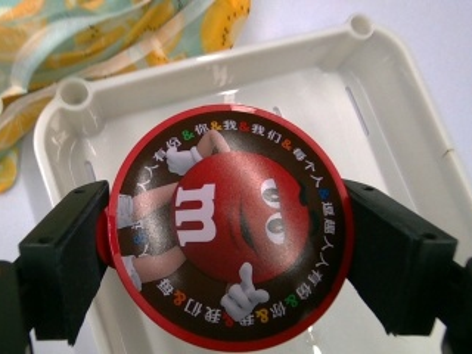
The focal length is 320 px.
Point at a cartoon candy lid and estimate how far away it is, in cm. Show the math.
Pixel: (230, 236)
Endpoints: (111, 227), (351, 227)
Size in pixels = 351 - 111 = 240 px
Physical size: about 6.2 cm
Depth = focal length * physical size / size in pixels = 320 * 6.2 / 240 = 8.3 cm
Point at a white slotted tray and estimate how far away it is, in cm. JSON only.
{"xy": [335, 77], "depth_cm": 21.7}
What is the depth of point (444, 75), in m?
0.236
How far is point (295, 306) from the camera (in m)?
0.079
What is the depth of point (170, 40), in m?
0.181
